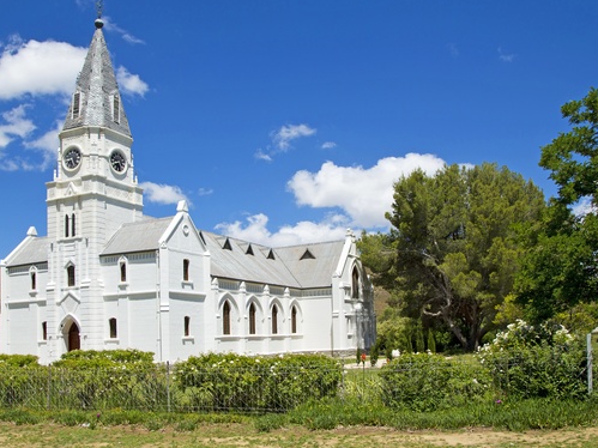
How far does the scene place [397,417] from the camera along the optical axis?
14.5 meters

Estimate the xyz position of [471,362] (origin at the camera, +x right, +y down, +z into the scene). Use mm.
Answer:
(4461, 3579, 17251)

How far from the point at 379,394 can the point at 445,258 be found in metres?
27.6

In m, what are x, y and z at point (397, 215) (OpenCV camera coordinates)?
(6.96, -0.65, 46.80)

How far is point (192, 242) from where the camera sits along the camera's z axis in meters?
39.1

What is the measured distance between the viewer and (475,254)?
42491mm

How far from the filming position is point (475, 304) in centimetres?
4408

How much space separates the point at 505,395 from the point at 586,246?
4.49 m

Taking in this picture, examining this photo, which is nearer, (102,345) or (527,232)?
(527,232)

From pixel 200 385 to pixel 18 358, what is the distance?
57.5 ft

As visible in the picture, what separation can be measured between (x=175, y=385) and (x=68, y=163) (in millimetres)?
27295

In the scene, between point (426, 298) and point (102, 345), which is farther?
point (426, 298)

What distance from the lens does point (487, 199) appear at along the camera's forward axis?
43.4 meters

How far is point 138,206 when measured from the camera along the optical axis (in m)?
42.3

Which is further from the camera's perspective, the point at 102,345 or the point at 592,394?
the point at 102,345

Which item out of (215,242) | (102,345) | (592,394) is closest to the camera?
(592,394)

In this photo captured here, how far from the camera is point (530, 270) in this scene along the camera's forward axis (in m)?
18.5

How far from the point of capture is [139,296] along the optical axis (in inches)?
1450

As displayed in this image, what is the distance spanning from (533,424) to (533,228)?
31.3 feet

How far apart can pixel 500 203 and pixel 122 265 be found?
2381 centimetres

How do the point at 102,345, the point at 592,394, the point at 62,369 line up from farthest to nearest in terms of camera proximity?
the point at 102,345
the point at 62,369
the point at 592,394

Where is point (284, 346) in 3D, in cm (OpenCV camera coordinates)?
(-104, 872, 4685)

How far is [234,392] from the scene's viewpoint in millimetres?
16469
